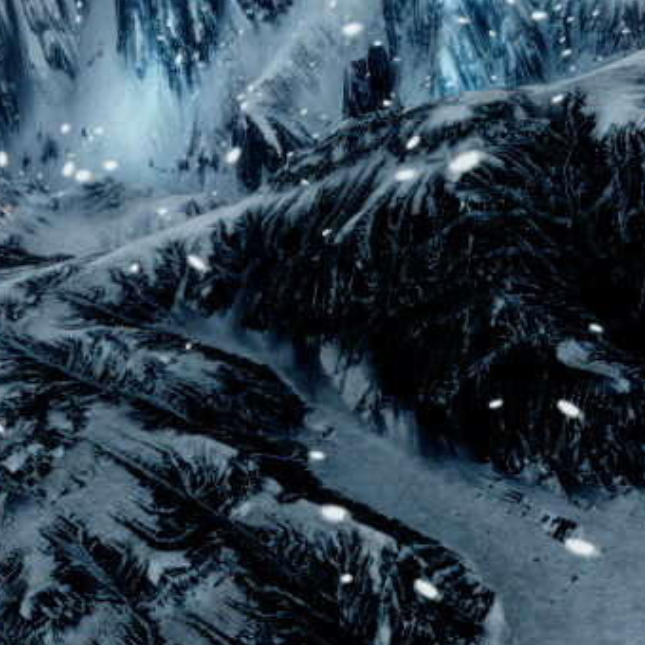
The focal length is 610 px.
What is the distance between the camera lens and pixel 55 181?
24.6 metres

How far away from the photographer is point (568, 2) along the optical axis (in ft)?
40.5

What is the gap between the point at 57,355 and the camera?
209 inches

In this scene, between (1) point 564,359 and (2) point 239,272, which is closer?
(1) point 564,359

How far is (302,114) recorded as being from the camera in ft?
56.0

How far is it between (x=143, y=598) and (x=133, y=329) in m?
2.82

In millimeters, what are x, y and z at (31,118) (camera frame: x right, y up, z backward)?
(-12028, 8099, -26495)

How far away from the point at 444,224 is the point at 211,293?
7.64ft

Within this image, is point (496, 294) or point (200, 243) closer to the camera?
point (496, 294)

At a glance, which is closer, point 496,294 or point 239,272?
point 496,294

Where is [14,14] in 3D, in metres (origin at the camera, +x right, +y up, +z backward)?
(-12.67, 12.26, -27.07)

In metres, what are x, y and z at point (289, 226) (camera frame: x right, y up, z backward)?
(-0.32, 0.84, -5.91)

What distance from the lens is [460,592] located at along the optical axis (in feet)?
9.92

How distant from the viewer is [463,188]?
15.7ft

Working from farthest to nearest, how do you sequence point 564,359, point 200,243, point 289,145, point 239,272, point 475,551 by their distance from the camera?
point 289,145 → point 200,243 → point 239,272 → point 564,359 → point 475,551

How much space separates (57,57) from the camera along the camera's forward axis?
26.4 m

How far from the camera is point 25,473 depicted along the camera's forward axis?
13.2 ft

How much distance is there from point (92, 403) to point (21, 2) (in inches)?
1102

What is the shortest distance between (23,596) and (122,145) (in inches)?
855

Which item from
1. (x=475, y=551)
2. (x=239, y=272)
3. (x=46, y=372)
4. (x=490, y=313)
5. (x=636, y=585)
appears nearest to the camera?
(x=636, y=585)

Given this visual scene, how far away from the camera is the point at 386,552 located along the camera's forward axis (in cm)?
312

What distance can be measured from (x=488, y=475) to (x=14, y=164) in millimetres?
28076

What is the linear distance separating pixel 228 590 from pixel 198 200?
49.1 feet
